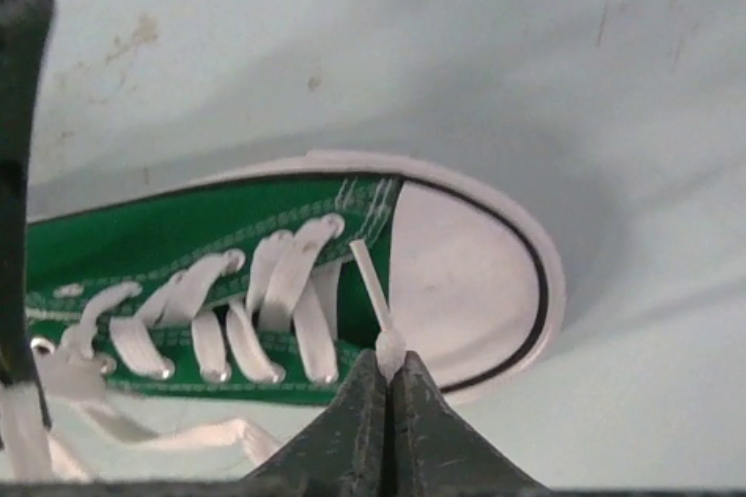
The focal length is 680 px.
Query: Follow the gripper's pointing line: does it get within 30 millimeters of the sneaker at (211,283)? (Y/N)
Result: N
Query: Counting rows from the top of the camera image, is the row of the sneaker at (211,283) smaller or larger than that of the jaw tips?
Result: smaller
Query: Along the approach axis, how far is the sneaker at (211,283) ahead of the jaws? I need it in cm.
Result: approx. 5.2 centimeters
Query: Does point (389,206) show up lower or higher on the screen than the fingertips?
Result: higher
